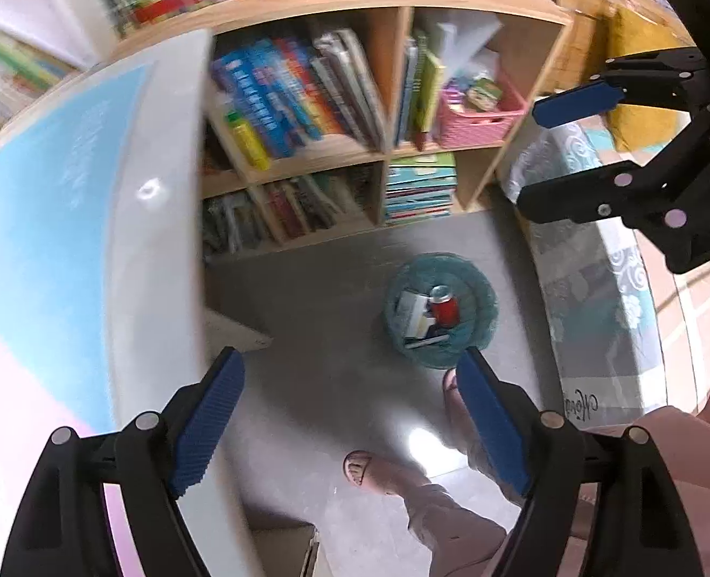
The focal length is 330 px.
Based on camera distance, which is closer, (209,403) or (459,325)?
(209,403)

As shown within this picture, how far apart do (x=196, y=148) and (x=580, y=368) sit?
86.9 cm

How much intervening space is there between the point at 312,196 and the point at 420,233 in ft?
1.209

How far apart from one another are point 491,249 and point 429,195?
0.286 m

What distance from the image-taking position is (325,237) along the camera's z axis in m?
0.984

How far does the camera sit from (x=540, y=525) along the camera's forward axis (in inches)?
1.72

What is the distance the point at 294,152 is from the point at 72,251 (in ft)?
1.716

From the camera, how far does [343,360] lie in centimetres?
90.4

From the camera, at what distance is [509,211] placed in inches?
40.41

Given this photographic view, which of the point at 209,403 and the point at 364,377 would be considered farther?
the point at 364,377

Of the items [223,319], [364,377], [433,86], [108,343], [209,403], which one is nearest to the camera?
[209,403]

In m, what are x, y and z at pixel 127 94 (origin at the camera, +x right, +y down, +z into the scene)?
(-0.223, -0.187, 0.226)

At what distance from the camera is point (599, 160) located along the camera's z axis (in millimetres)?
543

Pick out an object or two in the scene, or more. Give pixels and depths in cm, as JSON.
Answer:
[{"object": "desk", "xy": [155, 216], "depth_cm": 19.2}, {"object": "red can", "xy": [445, 307], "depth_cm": 80.6}]

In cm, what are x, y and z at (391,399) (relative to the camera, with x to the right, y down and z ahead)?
(10.0, 30.6, 87.8)

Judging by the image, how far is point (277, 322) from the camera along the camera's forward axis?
3.027 ft

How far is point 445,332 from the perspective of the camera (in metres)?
0.821

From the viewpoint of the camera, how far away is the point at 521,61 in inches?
18.78
